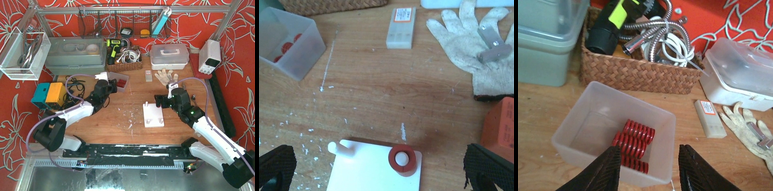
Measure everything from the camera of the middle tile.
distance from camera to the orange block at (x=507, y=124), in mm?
Somewhere near 201 millimetres.
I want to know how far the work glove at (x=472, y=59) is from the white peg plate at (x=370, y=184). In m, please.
Somewhere around 0.248 metres.
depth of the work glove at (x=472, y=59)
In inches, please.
The work glove at (x=472, y=59) sits about 11.9 inches away.
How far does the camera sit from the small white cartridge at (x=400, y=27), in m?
Its depth is about 0.349 metres.
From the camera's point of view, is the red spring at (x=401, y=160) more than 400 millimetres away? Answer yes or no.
no
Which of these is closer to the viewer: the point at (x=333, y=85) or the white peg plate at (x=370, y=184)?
The white peg plate at (x=370, y=184) is in front.
